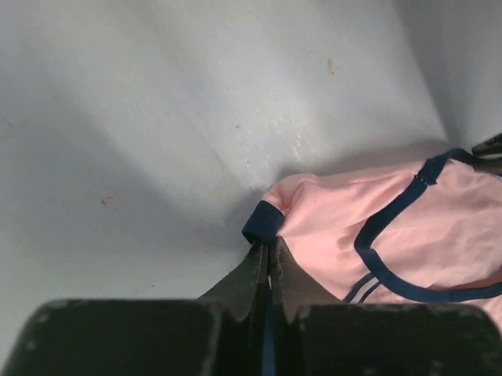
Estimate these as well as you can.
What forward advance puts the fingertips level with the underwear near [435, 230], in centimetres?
2.5 centimetres
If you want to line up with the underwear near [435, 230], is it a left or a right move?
right
